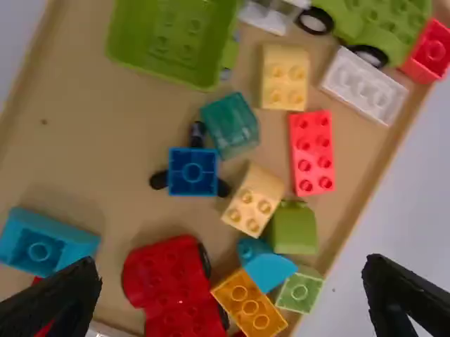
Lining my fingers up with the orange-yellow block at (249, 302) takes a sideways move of 14 millimetres right.
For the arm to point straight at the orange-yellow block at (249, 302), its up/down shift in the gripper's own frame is 114 millimetres down.
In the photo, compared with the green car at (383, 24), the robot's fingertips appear lower.
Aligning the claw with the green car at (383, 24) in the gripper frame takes 104 millimetres right and 81 millimetres up.
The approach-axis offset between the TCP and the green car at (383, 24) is 142 millimetres.
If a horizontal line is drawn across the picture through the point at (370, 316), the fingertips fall above it.
